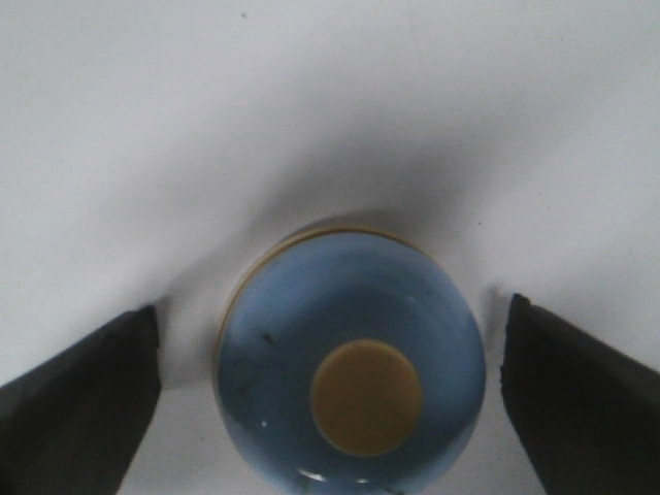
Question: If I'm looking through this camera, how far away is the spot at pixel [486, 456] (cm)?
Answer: 13.2 centimeters

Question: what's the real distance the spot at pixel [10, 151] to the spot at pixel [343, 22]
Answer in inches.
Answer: 3.6 inches

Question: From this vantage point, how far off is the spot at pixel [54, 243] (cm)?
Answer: 12.7 centimeters

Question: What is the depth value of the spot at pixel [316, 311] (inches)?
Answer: 4.0 inches

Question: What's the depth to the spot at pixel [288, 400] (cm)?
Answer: 9.6 centimeters

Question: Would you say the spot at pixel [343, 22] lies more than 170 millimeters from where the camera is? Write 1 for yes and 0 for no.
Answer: 0

